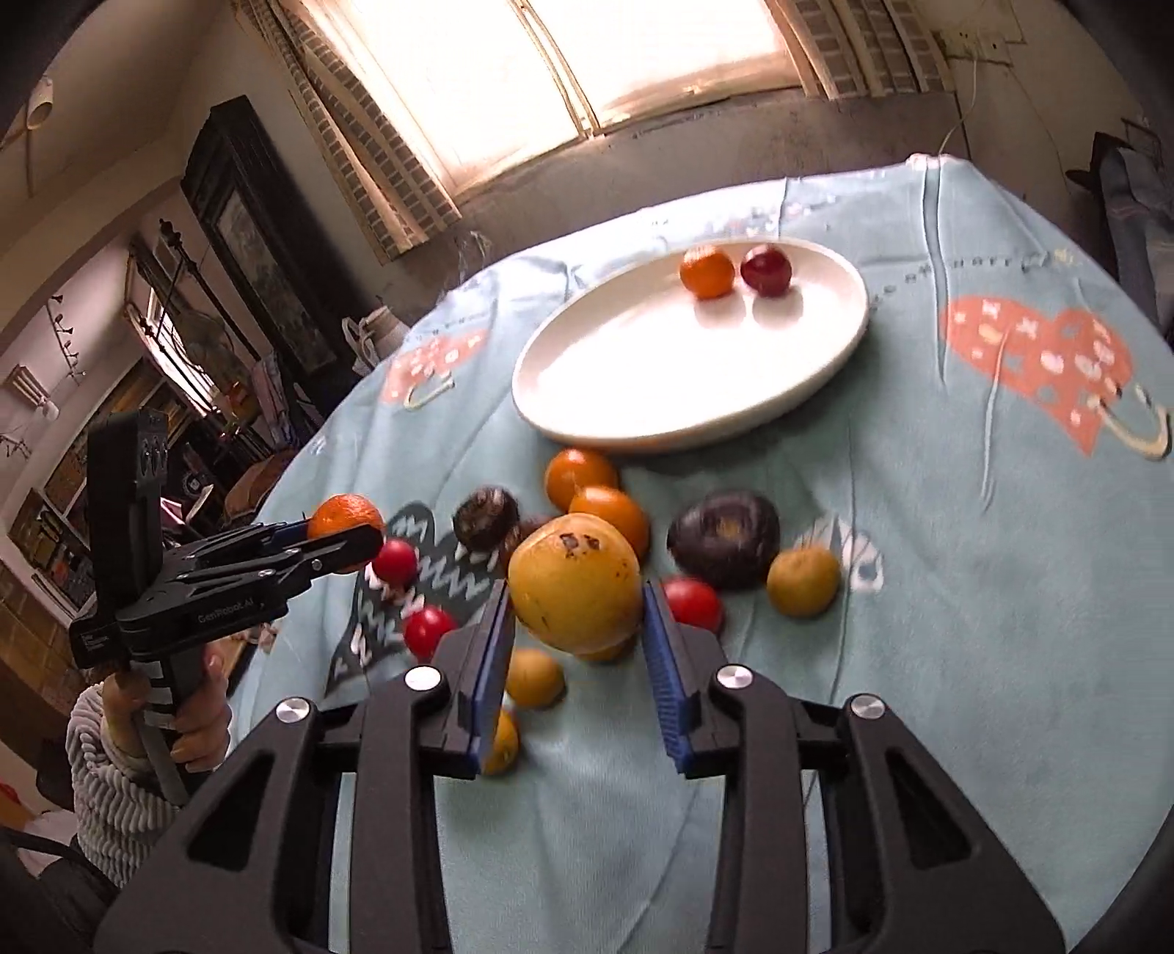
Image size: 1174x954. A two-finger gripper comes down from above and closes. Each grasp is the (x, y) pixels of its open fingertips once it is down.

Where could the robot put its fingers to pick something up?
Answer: [[773, 633], [830, 539]]

